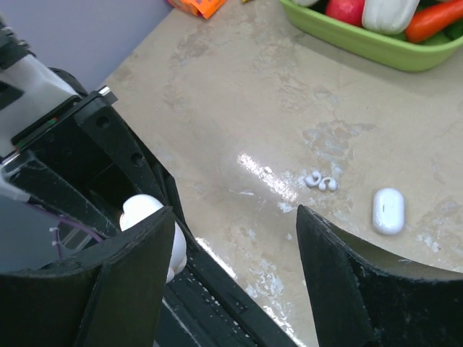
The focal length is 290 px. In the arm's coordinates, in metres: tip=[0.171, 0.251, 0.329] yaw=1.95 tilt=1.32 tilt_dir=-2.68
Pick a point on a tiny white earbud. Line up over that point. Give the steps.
Tiny white earbud: at (312, 181)
Spot straight below the gripper: (296, 273)
Gap right in the image ≈ 0.039 m
Gap up in the image ≈ 0.137 m
Image right, in the arm's axes = (cos(yaw), sin(yaw)) = (cos(1.95), sin(1.95)) = (-0.370, 0.929)
Image up, in the arm's axes = (-sin(yaw), cos(yaw)) = (-0.929, -0.370)
Move = gap right * image right + gap up * image up = 0.039 * (-0.370, 0.929) + 0.137 * (-0.929, -0.370) = (-0.142, -0.014) m
Goal = tip + move = (0.171, 0.251) + (-0.142, -0.014) = (0.029, 0.237) m
Length of the move = sqrt((-0.142)^2 + (-0.014)^2) = 0.143 m
Lined up already (within 0.02 m)? 0.143 >= 0.02, so no
